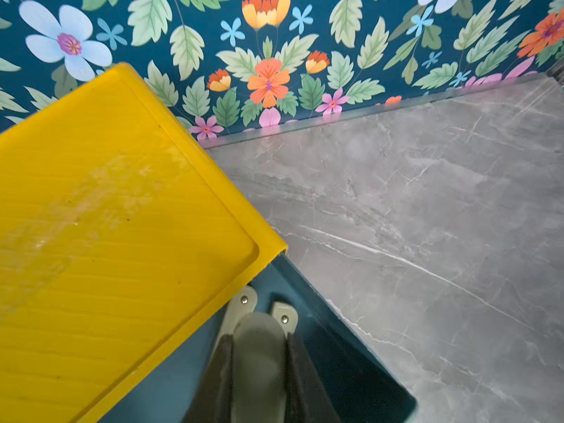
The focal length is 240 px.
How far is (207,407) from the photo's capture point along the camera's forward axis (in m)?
0.060

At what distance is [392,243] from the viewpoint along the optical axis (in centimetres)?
38.1

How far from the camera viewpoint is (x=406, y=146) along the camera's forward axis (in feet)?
1.479

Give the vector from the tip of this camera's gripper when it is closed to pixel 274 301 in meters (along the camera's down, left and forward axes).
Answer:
(0.015, 0.000, 0.092)

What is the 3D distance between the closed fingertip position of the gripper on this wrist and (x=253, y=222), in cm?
6.7

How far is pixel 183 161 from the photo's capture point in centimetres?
15.8

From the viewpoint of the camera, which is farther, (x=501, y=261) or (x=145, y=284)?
(x=501, y=261)

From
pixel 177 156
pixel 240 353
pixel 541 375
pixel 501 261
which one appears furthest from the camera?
pixel 501 261

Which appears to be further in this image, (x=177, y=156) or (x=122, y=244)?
(x=177, y=156)

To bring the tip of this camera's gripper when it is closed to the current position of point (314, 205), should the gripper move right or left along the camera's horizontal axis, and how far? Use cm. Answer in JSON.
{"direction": "right", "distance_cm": 5.9}

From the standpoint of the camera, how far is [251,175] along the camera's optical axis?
1.383 ft

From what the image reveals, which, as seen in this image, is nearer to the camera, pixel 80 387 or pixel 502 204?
pixel 80 387

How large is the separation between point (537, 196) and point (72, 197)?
2.023 ft

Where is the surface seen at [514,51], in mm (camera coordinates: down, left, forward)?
(-276, -426, 473)

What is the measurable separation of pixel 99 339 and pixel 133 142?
0.119 metres

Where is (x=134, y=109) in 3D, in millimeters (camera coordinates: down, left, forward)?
(-73, 114, 173)

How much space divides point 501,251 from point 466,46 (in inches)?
12.89

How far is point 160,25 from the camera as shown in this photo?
0.283 metres

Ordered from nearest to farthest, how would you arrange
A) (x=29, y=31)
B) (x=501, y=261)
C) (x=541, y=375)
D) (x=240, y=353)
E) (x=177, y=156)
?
(x=240, y=353), (x=177, y=156), (x=29, y=31), (x=541, y=375), (x=501, y=261)

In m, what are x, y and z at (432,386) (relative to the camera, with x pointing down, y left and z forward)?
(0.206, -0.188, 0.311)

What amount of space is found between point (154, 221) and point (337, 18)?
35.9cm

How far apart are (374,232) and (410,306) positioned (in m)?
0.108

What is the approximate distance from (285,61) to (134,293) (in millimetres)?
365

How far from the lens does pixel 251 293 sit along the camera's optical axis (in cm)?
18.6

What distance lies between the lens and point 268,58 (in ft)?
1.174

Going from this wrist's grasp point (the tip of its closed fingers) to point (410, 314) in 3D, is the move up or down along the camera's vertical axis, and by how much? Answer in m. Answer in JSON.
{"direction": "down", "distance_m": 0.083}

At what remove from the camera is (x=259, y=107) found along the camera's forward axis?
42.5 cm
